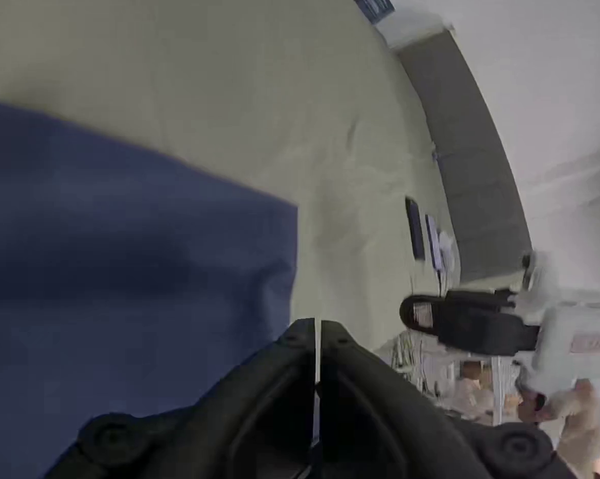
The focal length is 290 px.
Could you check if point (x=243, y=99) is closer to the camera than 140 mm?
No
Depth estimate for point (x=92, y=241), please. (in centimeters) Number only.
13.7
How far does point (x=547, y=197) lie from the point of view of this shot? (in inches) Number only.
134.5
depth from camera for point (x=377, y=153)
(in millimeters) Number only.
536
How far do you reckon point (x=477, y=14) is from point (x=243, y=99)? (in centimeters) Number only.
148.6
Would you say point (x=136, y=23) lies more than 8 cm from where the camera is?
Yes
